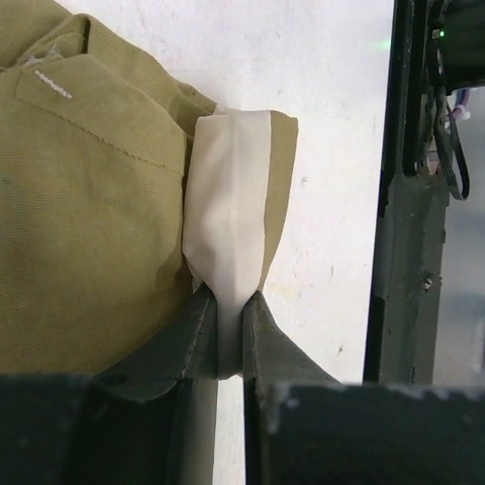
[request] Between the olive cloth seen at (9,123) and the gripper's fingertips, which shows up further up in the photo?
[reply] The olive cloth seen at (9,123) is further up in the photo.
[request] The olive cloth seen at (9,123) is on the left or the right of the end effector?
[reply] Looks like left.
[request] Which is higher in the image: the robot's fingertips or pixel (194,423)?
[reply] The robot's fingertips are higher in the image.
